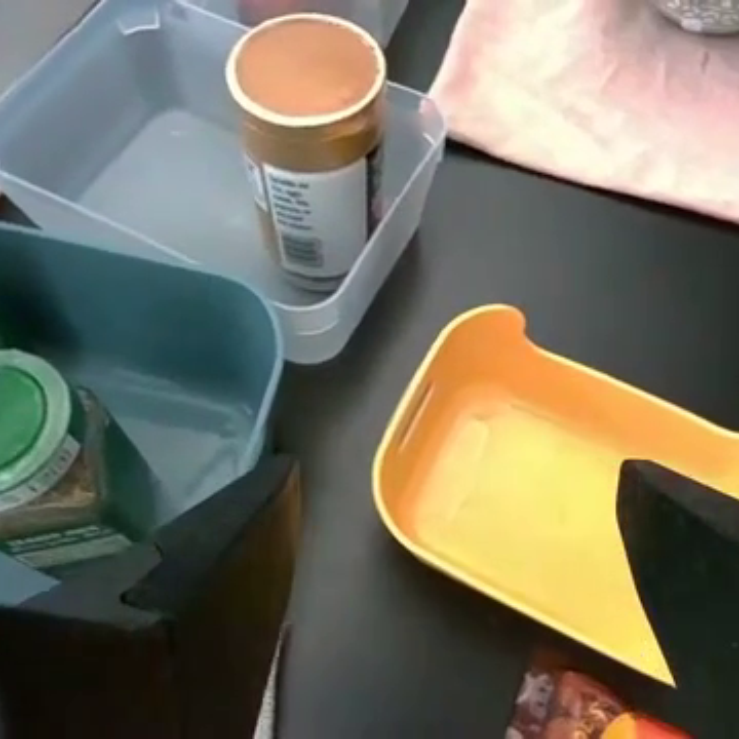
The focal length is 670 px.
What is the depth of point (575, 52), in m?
0.40
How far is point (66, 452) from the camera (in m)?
0.19
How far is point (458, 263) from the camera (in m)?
0.34
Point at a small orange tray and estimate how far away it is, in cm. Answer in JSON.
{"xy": [516, 428], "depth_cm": 30.0}
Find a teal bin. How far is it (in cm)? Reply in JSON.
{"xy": [157, 331], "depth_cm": 28.0}
